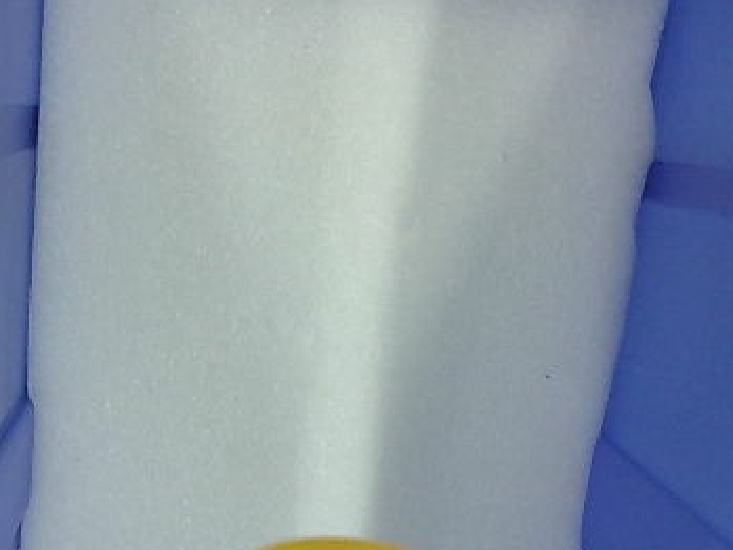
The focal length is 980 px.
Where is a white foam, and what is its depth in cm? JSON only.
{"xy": [341, 164], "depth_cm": 27.4}
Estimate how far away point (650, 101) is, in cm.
27.7
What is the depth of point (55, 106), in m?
0.264
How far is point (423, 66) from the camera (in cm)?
27.0
